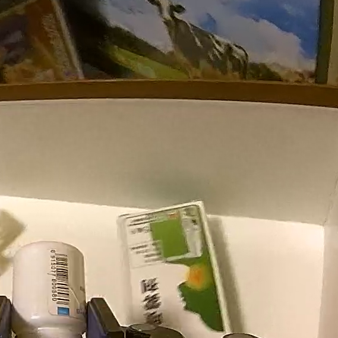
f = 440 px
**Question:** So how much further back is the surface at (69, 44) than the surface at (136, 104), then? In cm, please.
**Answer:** 12.3 cm

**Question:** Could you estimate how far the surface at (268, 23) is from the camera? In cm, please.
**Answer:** 25.2 cm

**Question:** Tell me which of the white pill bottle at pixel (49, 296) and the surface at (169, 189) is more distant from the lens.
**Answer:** The surface at (169, 189)

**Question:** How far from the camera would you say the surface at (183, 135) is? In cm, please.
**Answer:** 25.4 cm

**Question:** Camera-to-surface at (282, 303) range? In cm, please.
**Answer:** 26.5 cm

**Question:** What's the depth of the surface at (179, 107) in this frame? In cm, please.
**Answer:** 23.8 cm

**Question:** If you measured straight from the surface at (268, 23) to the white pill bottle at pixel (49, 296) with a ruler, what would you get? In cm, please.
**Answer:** 20.1 cm

